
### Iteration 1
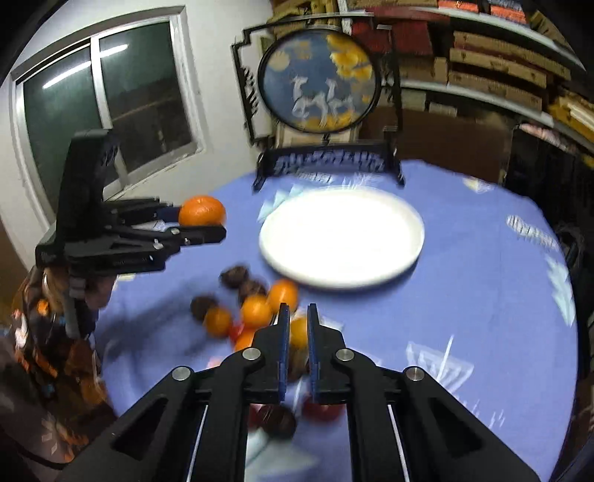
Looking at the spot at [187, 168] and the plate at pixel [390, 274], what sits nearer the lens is the plate at pixel [390, 274].

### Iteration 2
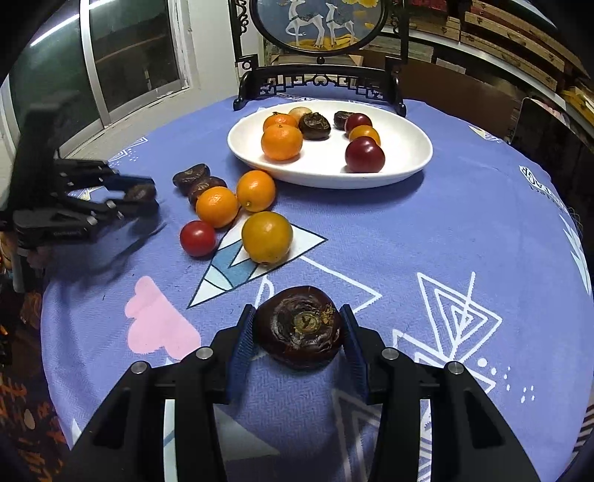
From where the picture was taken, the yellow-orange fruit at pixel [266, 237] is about 14.6 centimetres away.
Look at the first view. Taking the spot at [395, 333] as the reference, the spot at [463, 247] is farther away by 8.0 centimetres.

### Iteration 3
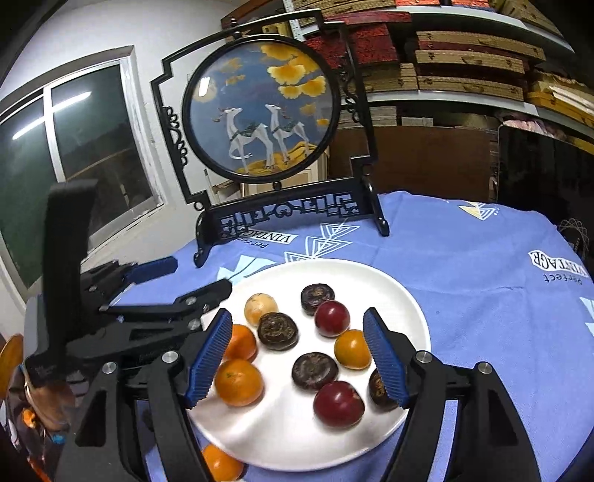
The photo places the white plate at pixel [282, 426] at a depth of 15.5 centimetres.
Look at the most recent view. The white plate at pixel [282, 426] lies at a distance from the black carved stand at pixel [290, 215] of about 38.1 centimetres.
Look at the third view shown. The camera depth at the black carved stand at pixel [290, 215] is 46.2 centimetres.
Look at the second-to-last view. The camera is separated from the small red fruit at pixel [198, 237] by 15.7 centimetres.
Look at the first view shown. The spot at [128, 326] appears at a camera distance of 27.2 centimetres.
